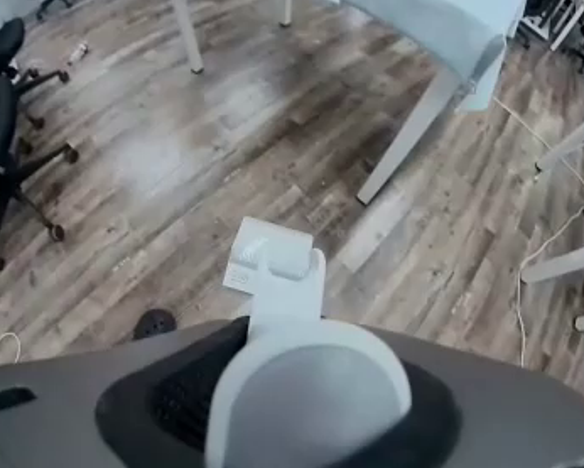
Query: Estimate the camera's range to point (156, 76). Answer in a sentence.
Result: The depth at point (156, 76) is 1.106 m.
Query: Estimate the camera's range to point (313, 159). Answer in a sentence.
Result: The depth at point (313, 159) is 1.024 m.
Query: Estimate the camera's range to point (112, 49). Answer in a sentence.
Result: The depth at point (112, 49) is 1.164 m.
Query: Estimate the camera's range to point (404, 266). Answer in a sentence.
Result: The depth at point (404, 266) is 0.920 m.
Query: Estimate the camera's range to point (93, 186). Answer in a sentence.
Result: The depth at point (93, 186) is 0.919 m.
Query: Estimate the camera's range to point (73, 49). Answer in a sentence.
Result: The depth at point (73, 49) is 1.162 m.
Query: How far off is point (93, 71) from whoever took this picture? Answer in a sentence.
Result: The distance from the camera to point (93, 71) comes out to 1.100 m.
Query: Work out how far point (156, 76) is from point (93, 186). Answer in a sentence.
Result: Point (93, 186) lies at a distance from point (156, 76) of about 0.682 m.
